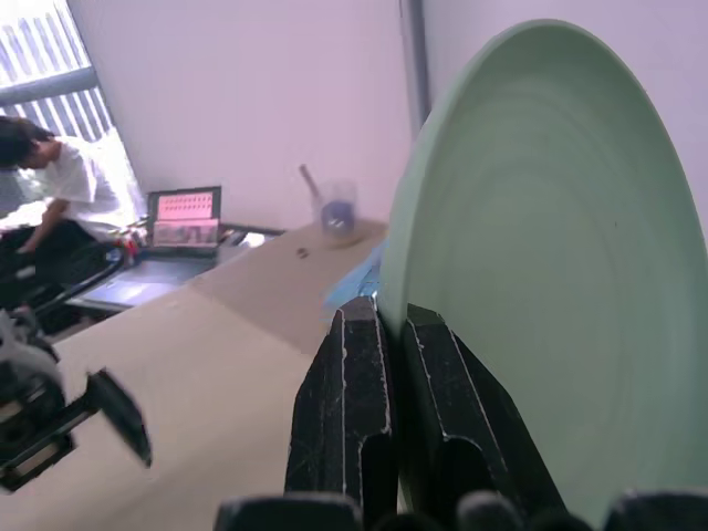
### Depth ordering question: the spot at pixel (426, 173) in front of the green plate seen at (553, 242) relative to the camera? True or false?
true

### Need depth of the spot at pixel (499, 394) from the camera. [metres]
0.066 meters

### Not the pixel distance, the real one: how far is the green plate seen at (553, 242) from the spot at pixel (688, 435) in metres?
0.094 meters

### the depth at the spot at pixel (691, 424) in metres?
0.164 meters

